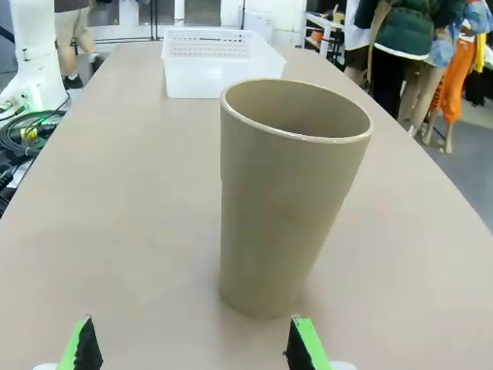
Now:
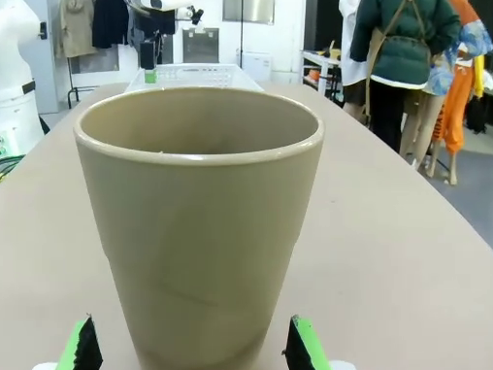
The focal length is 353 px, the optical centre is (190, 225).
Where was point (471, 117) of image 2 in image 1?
[469, 89]
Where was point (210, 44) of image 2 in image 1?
[211, 0]
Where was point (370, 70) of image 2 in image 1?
[373, 38]
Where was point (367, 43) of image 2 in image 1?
[372, 11]
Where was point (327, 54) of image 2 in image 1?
[330, 17]
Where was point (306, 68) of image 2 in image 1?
[308, 29]
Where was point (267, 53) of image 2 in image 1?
[269, 12]
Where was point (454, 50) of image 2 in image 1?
[458, 26]
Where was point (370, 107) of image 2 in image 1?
[371, 73]
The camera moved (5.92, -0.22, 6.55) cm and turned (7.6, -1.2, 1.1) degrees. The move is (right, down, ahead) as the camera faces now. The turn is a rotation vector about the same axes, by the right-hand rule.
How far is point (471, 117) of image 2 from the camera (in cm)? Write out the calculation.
Same point in image 1: (469, 89)
Lens distortion: too large to triangulate
Depth by eye ≈ 344.9 cm
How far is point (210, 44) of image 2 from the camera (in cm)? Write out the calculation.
Same point in image 1: (211, 0)
Lens distortion: too large to triangulate
Depth by eye ≈ 355.7 cm
